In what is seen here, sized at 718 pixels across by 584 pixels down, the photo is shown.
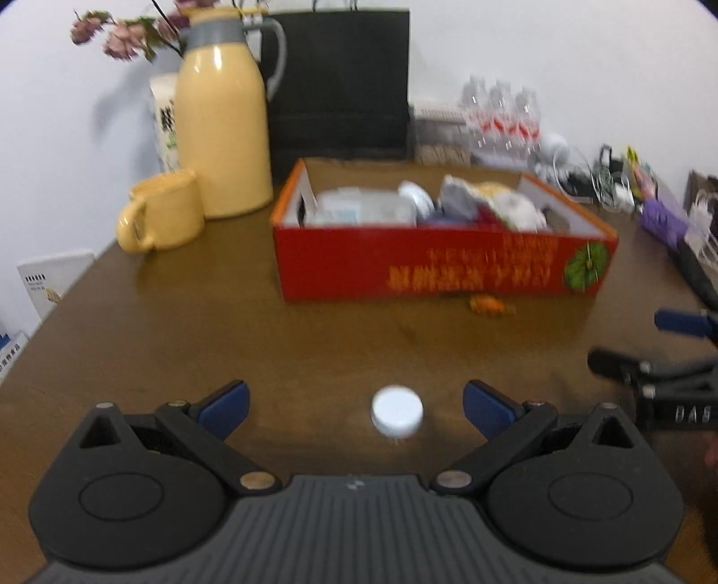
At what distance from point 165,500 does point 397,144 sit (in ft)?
1.946

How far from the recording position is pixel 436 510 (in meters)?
0.050

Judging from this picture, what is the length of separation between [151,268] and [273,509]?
0.371m

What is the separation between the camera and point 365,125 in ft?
1.719

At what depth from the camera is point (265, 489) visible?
0.056 m

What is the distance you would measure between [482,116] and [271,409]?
2.154 feet

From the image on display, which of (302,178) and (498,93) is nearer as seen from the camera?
(302,178)

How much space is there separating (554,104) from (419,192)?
59.9 centimetres

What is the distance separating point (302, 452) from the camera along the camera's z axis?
170 millimetres

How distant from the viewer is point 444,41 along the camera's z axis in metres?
0.519

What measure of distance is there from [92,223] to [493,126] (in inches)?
39.64

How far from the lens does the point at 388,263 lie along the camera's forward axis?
261 millimetres

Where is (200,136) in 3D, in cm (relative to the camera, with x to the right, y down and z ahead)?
(-21.0, -21.9, 37.5)

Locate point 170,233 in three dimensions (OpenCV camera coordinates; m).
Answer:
(-0.233, -0.083, 0.367)

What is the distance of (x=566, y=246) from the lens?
0.844 ft

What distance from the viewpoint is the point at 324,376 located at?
21.7 cm

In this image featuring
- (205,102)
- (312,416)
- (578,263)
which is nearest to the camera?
(312,416)

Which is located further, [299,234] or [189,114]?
[189,114]

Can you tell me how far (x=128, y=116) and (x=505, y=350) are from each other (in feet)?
2.744

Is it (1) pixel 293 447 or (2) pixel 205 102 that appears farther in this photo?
(2) pixel 205 102

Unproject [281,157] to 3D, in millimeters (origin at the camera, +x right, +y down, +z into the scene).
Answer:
(-135, -253, 549)

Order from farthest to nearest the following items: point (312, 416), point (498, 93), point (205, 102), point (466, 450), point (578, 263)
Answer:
point (498, 93) → point (205, 102) → point (578, 263) → point (312, 416) → point (466, 450)

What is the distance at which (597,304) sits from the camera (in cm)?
28.4
